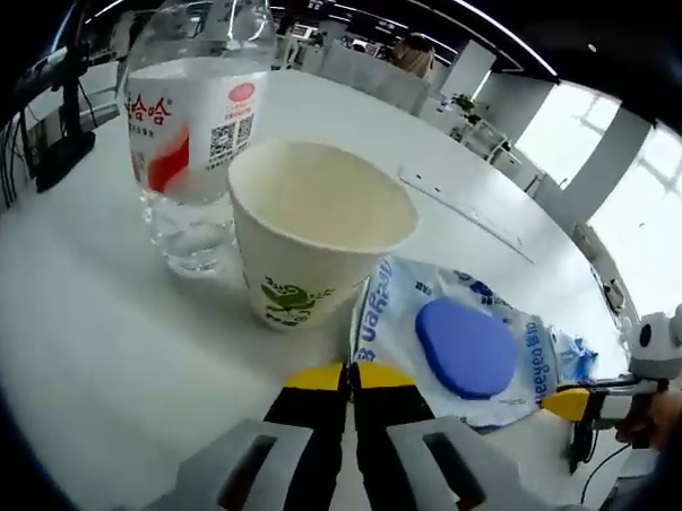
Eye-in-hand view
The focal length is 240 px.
Measured from the camera, point (331, 215) is 4.6 inches away.
Measured from the camera, the paper cup at (317, 228) is 4.8 inches away.
Measured from the camera, point (284, 104) is 14.3 inches away.
Measured from the camera, point (506, 167) is 97.8 inches away.
Measured from the camera, point (350, 122) is 15.6 inches away.
Measured from the camera, point (244, 398) is 3.7 inches away.
Looking through the camera, point (250, 226) is about 2.6 inches away.
The range from the camera to point (347, 306) is 5.9 inches.
